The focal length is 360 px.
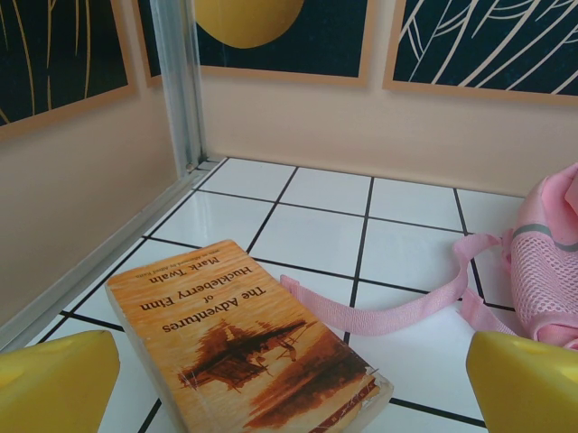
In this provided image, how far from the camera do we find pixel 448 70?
1.342 ft

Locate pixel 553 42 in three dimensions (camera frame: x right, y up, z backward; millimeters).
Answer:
(278, 184, -371)

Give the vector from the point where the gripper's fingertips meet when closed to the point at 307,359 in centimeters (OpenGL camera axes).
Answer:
(1.0, -4.8, -11.5)

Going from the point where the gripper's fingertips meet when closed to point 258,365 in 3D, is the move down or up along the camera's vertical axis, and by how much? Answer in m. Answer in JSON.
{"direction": "down", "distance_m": 0.049}

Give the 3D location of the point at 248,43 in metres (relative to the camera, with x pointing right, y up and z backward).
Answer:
(-0.049, 0.223, -0.453)

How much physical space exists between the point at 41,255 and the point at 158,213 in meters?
0.115

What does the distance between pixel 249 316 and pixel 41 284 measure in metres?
0.203

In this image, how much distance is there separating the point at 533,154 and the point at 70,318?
506 millimetres

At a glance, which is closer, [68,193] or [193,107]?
[68,193]

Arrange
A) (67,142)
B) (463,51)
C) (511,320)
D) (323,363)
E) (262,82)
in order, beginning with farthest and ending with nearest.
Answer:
(262,82) > (463,51) > (67,142) > (511,320) > (323,363)

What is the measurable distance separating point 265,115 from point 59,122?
25.1cm

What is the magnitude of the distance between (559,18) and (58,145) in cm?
50.6

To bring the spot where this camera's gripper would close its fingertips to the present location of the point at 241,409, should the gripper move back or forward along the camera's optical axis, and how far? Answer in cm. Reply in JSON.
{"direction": "forward", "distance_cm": 8.2}

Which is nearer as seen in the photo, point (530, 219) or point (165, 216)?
point (530, 219)

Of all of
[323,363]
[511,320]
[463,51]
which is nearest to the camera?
[323,363]

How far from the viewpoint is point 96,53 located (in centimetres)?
35.4

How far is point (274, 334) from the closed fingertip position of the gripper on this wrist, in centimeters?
13.5

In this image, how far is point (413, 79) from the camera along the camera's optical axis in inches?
16.68

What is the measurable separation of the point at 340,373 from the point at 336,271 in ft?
0.370

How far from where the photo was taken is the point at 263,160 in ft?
1.721

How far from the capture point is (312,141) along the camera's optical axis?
49.3 cm

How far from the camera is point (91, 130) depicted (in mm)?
357

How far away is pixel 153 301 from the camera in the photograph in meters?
0.234

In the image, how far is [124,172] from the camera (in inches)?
15.82

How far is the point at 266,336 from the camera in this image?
0.221m

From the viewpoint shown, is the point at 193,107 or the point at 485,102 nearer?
the point at 485,102

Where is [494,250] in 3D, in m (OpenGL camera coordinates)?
(0.193, -0.030, -0.330)
